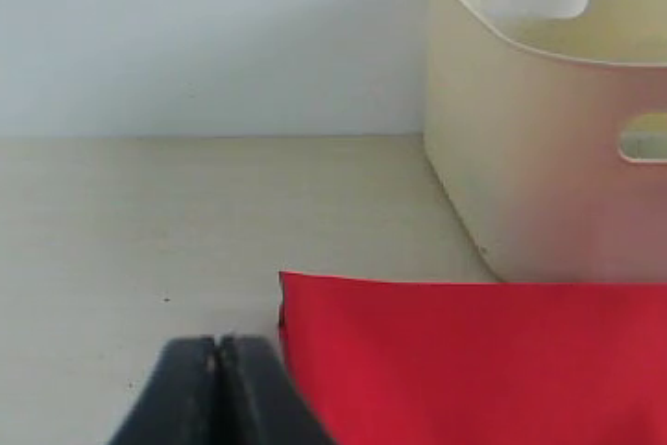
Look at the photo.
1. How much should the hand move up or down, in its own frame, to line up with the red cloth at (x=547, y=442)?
6.9 inches down.
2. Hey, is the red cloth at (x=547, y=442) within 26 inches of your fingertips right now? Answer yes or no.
Yes.
